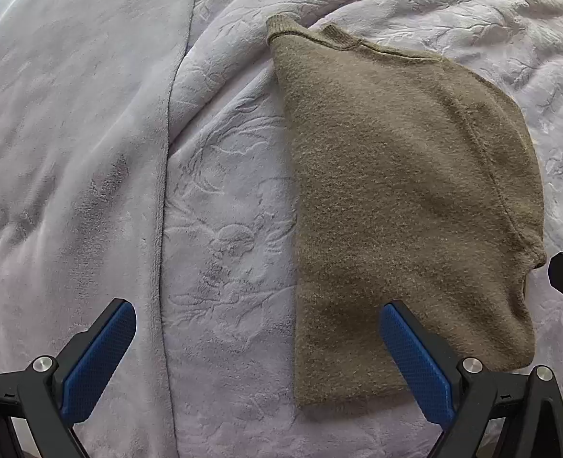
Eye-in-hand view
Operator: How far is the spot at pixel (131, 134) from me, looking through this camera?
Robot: Depth: 21.4 cm.
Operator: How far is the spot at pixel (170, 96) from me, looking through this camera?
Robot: Depth: 22.0 cm.
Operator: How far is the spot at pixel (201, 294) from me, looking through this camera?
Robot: Depth: 21.6 cm.
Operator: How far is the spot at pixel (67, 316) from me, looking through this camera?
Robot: Depth: 20.8 cm.
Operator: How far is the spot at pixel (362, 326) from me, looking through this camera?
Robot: Depth: 17.9 cm.
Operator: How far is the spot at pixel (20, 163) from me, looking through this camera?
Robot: Depth: 21.4 cm.
